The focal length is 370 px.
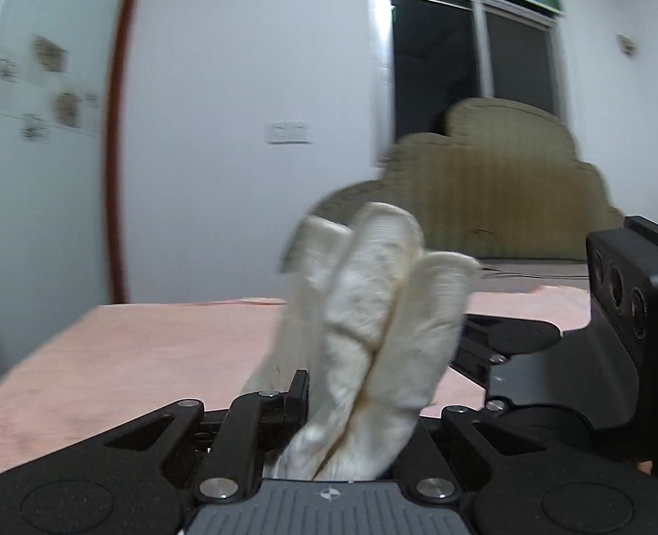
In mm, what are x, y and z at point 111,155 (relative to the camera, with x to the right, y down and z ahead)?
(-958, -514, 1377)

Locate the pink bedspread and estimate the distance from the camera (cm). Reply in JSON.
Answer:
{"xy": [135, 358], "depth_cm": 48.1}

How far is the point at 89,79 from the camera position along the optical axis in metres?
1.108

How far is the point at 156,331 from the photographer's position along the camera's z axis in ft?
1.945

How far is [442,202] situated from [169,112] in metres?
1.274

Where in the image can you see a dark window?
(472,55)

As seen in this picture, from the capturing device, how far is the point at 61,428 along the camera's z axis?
28.5cm

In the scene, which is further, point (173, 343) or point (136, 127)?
point (136, 127)

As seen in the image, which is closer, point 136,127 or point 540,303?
point 540,303

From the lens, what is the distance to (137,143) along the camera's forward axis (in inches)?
56.39

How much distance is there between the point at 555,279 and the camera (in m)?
1.470

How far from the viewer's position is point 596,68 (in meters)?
1.538

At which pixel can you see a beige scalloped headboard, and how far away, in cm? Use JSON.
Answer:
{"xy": [497, 184], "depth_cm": 155.8}

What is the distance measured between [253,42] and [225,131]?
0.452 m

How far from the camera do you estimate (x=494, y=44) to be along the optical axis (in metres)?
1.541

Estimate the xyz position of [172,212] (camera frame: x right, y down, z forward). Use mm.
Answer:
(-682, -248, 1499)

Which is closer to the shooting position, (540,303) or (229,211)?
(540,303)

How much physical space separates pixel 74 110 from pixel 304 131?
0.962 m

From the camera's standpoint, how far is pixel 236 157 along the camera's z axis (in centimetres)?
149.3

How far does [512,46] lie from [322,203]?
4.535ft
